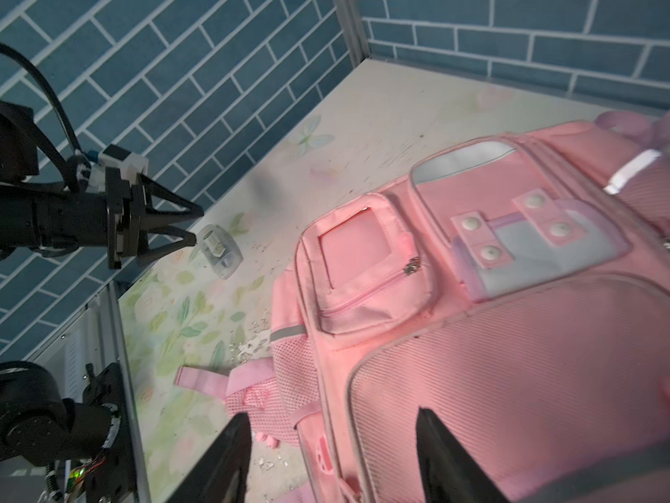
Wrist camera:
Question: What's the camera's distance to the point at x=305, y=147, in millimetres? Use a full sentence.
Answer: From the viewpoint of this photo, the point at x=305, y=147 is 563 mm away.

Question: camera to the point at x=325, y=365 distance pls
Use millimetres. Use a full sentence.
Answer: The point at x=325, y=365 appears at a camera distance of 244 mm.

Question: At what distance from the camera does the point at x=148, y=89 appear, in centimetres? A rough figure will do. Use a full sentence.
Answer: In camera coordinates, the point at x=148, y=89 has a depth of 49 cm.

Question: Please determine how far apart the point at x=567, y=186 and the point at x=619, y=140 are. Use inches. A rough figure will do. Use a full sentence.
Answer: The segment joining the point at x=567, y=186 and the point at x=619, y=140 has a length of 3 in.

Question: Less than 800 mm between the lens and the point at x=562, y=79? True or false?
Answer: true

